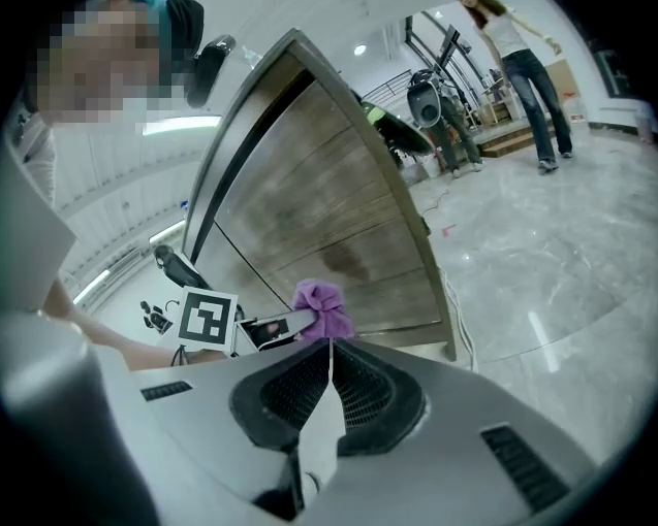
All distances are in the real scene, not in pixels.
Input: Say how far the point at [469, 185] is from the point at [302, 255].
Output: ~1705 mm
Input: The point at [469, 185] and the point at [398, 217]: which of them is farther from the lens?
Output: the point at [469, 185]
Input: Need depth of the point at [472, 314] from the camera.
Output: ~389 mm
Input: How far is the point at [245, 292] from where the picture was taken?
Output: ~481 mm
